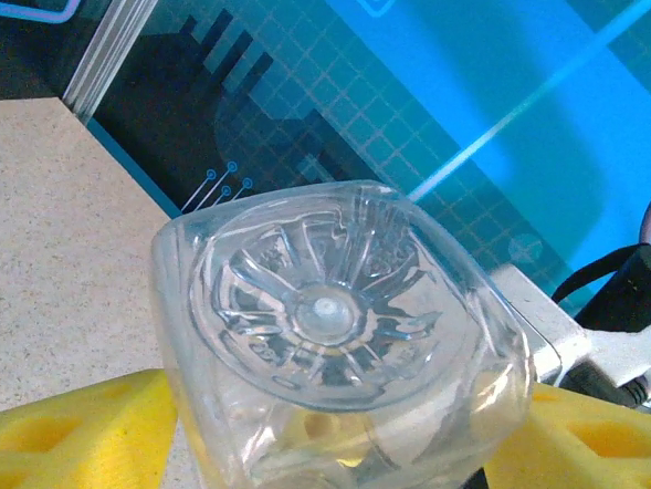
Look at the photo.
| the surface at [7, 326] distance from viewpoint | 44 centimetres. |
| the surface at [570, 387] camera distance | 14 centimetres. |
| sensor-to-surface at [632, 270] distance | 19 centimetres. |
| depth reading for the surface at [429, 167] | 59 centimetres. |
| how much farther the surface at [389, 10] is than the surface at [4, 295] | 9 centimetres. |
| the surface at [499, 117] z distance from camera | 54 centimetres. |
